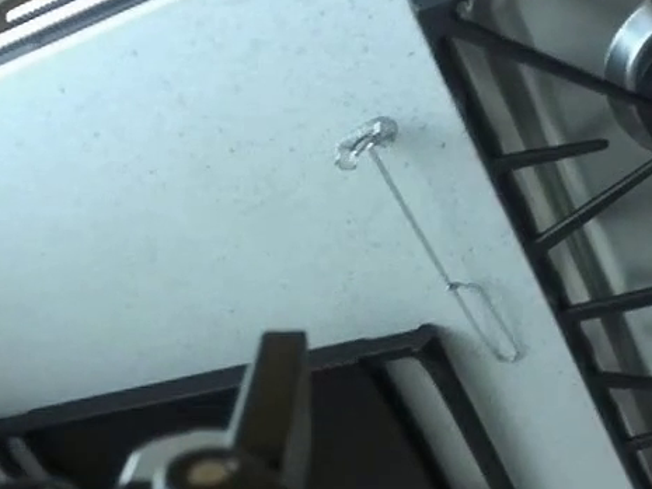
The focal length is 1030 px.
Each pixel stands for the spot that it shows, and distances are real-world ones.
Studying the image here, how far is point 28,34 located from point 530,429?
52.8 cm

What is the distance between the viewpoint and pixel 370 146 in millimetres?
731

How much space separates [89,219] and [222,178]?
0.14 m

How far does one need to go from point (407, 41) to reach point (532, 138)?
10.6 cm

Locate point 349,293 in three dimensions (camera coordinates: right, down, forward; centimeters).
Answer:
(2.0, 4.0, 83.0)

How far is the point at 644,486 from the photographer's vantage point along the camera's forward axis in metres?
0.86

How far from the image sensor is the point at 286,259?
829 millimetres

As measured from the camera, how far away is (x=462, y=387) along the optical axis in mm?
847

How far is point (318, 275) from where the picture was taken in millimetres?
828

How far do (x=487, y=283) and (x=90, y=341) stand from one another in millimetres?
382

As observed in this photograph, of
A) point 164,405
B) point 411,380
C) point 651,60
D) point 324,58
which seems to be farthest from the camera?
point 164,405

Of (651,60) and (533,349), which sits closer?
(651,60)

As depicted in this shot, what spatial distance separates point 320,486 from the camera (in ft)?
3.06

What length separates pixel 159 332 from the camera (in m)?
0.92

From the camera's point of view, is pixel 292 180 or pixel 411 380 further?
pixel 411 380

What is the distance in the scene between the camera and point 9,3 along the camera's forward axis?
1.38 metres

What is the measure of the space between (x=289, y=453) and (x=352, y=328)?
722mm

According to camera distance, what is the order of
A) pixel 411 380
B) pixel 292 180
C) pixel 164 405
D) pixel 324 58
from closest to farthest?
pixel 324 58 < pixel 292 180 < pixel 411 380 < pixel 164 405

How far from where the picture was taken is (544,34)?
0.65m

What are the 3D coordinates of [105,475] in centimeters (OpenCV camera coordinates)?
(-21.4, 22.7, 101.6)

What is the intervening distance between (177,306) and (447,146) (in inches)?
11.76

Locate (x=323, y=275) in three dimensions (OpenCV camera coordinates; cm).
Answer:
(-0.2, 2.5, 82.7)

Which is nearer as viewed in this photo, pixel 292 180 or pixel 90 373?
pixel 292 180
